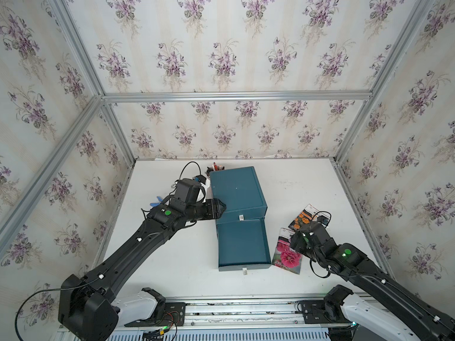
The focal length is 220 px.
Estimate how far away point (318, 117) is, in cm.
109.0
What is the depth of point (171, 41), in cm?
82.1
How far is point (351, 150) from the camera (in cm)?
116.9
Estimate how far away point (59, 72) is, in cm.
73.8
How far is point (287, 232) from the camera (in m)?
0.94
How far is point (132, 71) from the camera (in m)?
0.89
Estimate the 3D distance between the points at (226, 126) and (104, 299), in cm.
90.5
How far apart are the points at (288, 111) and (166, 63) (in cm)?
59.2
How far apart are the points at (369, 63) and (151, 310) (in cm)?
119.6
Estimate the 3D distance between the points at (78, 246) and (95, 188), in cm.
24.3
